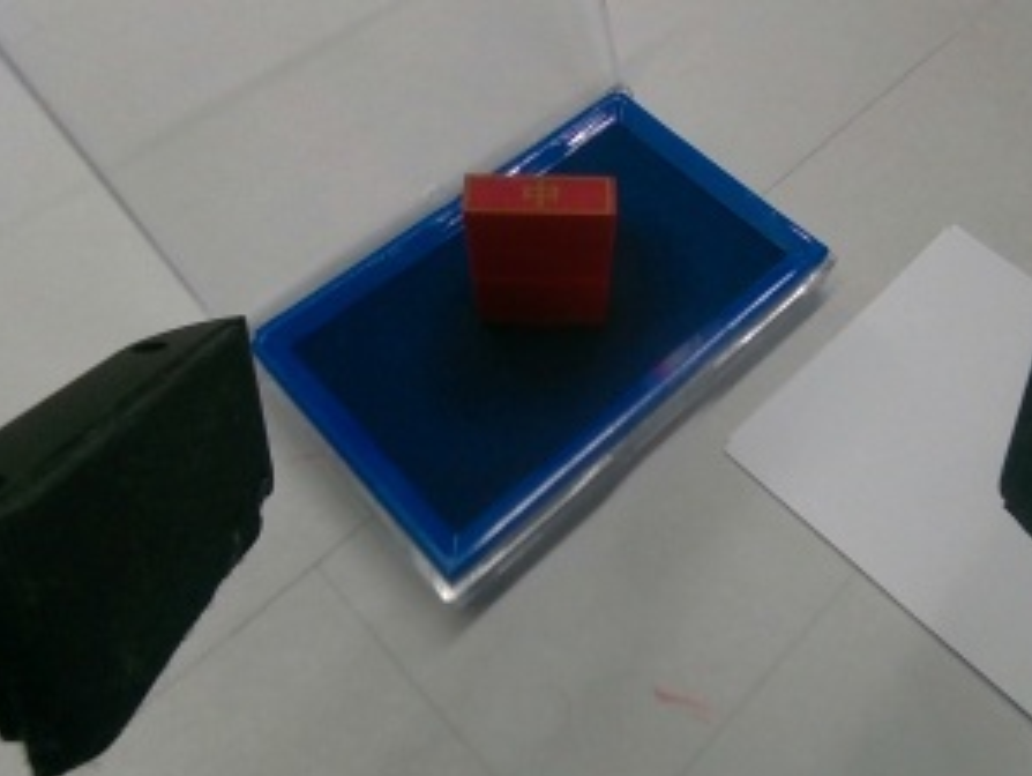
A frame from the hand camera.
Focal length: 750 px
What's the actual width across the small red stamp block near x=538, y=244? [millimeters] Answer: 33 millimetres
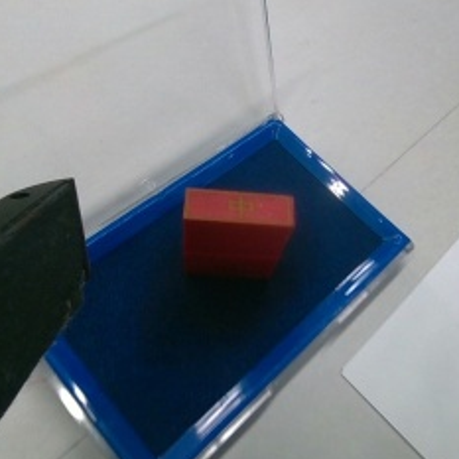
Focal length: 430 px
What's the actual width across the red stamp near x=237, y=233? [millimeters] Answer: 33 millimetres
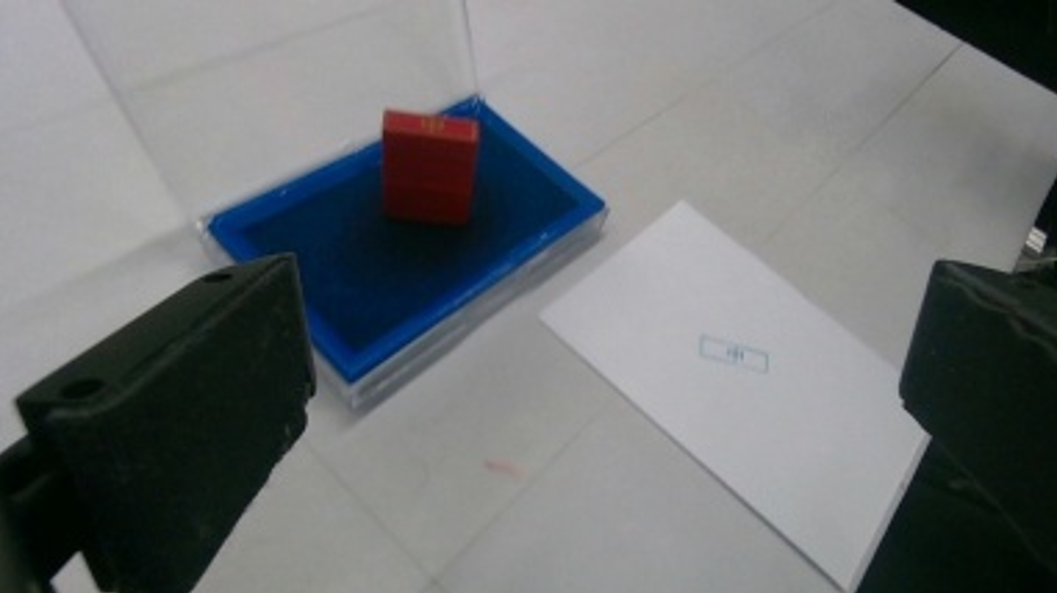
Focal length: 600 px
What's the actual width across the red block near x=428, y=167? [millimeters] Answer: 32 millimetres
